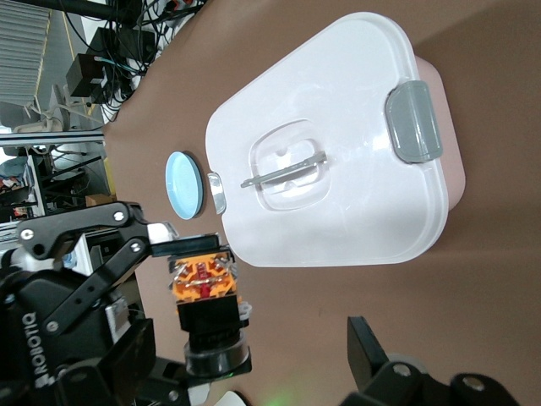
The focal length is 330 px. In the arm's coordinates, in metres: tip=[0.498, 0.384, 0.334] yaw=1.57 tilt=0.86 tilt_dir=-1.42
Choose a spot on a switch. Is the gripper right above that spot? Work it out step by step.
Switch: pixel (206, 297)
Going straight down, the gripper lands at: (417, 240)
Gap right in the picture ≈ -0.014 m
Gap up in the picture ≈ 0.015 m, after correcting for the viewing angle (in raw pixels, the point is below the landing spot)
Picture right, in the arm's axes = (cos(yaw), sin(yaw)) = (cos(1.57), sin(1.57)) = (0.001, 1.000)
Picture up, in the arm's axes = (-sin(yaw), cos(yaw)) = (-1.000, 0.001)
Move = gap right · picture right + gap up · picture up = -0.014 · (0.001, 1.000) + 0.015 · (-1.000, 0.001) = (-0.015, -0.014) m
New position = tip + move = (0.498, 0.384) + (-0.015, -0.014) = (0.483, 0.370) m
Length of the move = √((-0.015)² + (-0.014)²) = 0.021 m
Lined up (within 0.02 m)? 0.021 ≥ 0.02, so no
